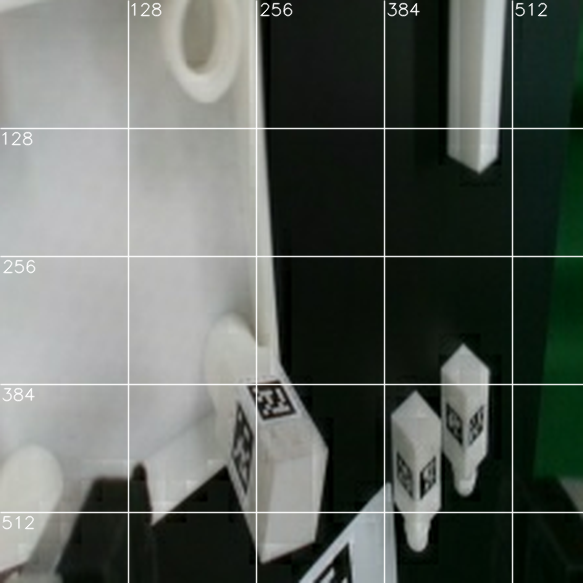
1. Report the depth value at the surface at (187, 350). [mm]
Maybe 250 mm.
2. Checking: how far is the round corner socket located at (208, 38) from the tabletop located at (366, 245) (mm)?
Around 154 mm, point to point.
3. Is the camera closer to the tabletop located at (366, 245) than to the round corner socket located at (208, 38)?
no
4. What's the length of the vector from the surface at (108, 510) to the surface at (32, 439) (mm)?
The distance is about 176 mm.
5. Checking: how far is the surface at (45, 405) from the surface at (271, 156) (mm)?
I get 146 mm.
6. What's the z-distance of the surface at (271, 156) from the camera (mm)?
Maybe 257 mm.
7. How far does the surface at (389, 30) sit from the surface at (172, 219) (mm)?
approx 163 mm
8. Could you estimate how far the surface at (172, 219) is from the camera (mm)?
Depth: 228 mm.
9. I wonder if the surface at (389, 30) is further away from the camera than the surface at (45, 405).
yes
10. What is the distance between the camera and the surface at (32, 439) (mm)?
217 mm, roughly.
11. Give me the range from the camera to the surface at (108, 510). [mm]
It's about 75 mm away.
